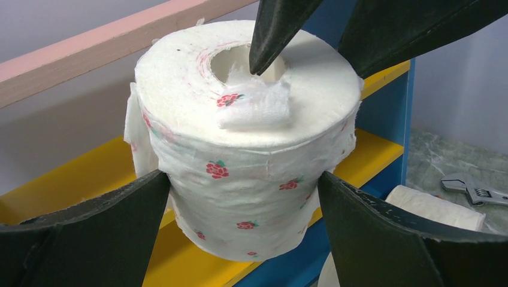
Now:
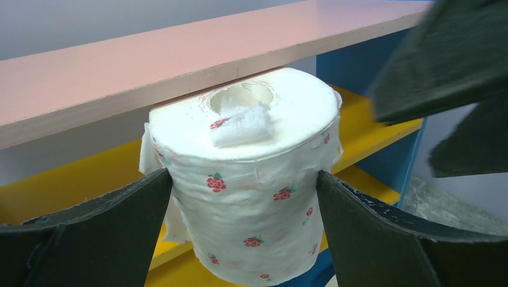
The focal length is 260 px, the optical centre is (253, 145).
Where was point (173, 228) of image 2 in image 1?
hidden
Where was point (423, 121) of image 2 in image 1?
[410, 62]
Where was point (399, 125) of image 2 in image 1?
[385, 70]
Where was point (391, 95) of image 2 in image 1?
moved
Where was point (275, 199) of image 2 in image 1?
moved
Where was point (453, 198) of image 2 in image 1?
[470, 147]
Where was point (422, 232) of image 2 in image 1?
on the gripper
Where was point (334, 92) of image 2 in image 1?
moved
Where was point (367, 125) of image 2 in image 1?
hidden
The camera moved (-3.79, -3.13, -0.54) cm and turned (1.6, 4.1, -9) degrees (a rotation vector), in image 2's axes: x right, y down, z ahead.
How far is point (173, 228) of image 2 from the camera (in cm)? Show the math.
In image 1: hidden, so can't triangulate
Estimated depth ≈ 16.3 cm
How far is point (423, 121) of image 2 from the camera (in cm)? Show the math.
In image 1: (410, 62)
Lens distortion: small
With the camera's turn undone = (410, 62) rotated by (-1.6, -4.1, 9) degrees = (394, 96)
Shift in x = 394 − 423 = -29 px
Pixels from centre = 394 − 253 = 141 px
Depth = (focal length × move right − pixels from centre × move ahead) ÷ shift = (260 × (-3.79) − 141 × (-0.54)) ÷ (-29) = (-985.4 − (-76.14)) ÷ (-29) = -909.26 ÷ (-29) = 31.4 cm
